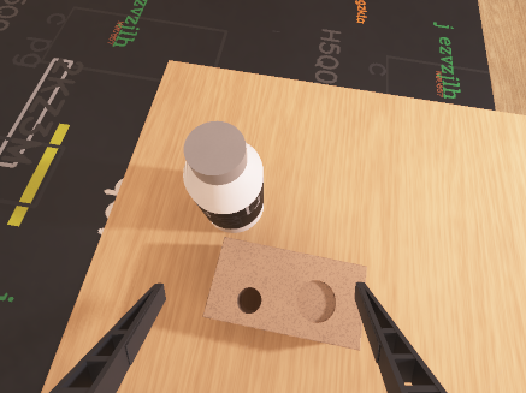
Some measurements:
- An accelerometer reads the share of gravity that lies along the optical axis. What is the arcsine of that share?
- 72°.
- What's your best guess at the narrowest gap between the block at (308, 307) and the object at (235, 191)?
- 1 cm.
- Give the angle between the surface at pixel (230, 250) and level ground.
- 0°.
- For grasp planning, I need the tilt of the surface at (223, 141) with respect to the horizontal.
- 0°.
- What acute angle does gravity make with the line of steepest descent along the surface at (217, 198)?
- 28°.
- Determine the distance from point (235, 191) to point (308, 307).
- 9 cm.
